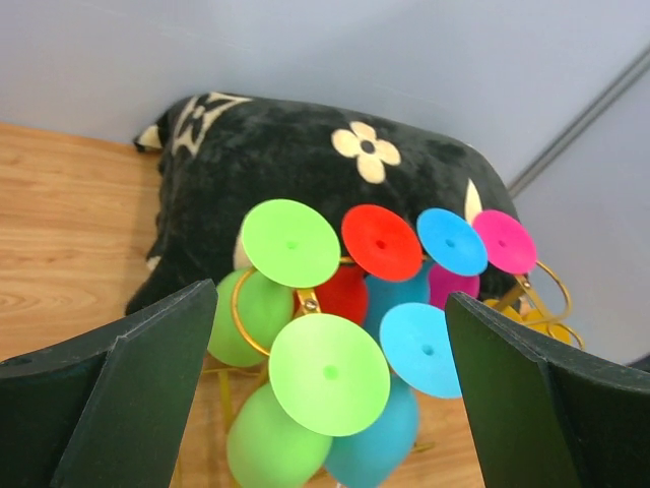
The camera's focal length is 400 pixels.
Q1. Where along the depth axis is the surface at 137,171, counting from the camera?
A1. 27.7 inches

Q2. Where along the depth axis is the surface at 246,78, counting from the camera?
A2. 26.6 inches

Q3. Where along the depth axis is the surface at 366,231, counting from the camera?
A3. 13.0 inches

